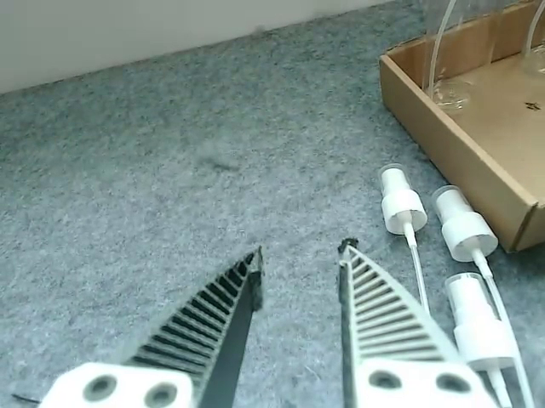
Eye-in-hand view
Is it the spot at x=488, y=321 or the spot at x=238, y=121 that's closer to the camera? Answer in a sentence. The spot at x=488, y=321 is nearer.
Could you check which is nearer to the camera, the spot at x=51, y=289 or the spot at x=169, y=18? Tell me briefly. The spot at x=51, y=289.
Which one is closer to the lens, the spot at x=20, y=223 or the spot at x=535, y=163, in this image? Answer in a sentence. It's the spot at x=535, y=163.
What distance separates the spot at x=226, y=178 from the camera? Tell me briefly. About 287 mm.
